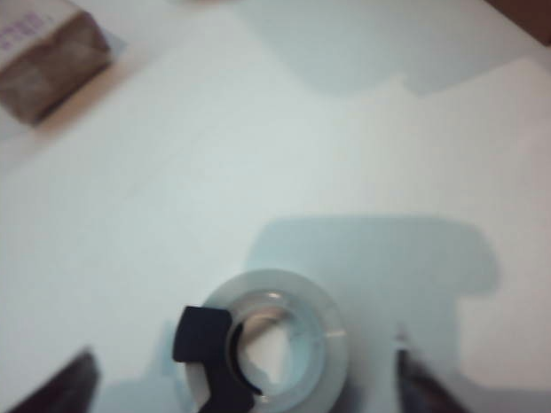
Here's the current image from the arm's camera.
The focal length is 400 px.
**Question:** The spot at [27, 379]: less than 10 centimeters from camera? (yes/no)
**Answer:** no

**Question:** Say the depth of the spot at [291, 336]. Use cm.
**Answer:** 13.0 centimeters

**Question:** Looking at this photo, what's the depth of the spot at [37, 243] (cm)?
**Answer:** 15.9 centimeters

**Question:** Camera distance of the spot at [174, 91] (cm)?
**Answer:** 17.9 centimeters

**Question:** Distance of the spot at [200, 227] from the lens (cm)?
**Answer:** 15.1 centimeters

**Question:** What's the distance between the spot at [27, 379] and the spot at [200, 227] (cm)?
**Answer:** 7.7 centimeters

